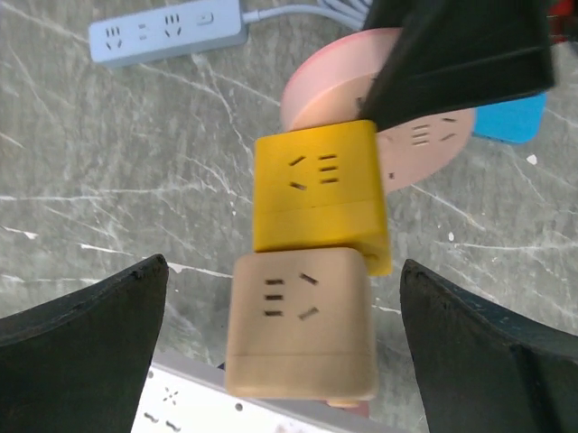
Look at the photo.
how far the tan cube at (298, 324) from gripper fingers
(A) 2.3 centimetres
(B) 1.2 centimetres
(A) 2.3 centimetres
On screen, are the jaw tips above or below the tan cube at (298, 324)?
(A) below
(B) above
(B) above
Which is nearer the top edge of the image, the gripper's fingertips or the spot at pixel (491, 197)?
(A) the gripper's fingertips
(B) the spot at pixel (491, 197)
(B) the spot at pixel (491, 197)
